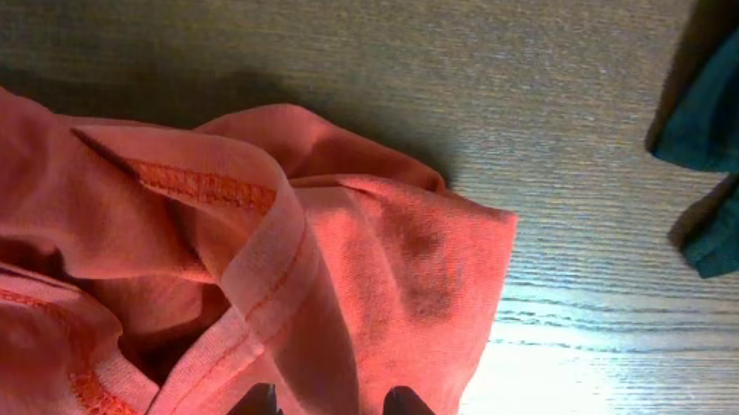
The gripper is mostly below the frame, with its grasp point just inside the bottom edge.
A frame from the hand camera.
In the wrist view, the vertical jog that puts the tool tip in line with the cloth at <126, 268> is 1.7 cm up.
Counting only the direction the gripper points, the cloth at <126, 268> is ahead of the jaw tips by 2.7 cm.
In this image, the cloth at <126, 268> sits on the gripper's left.
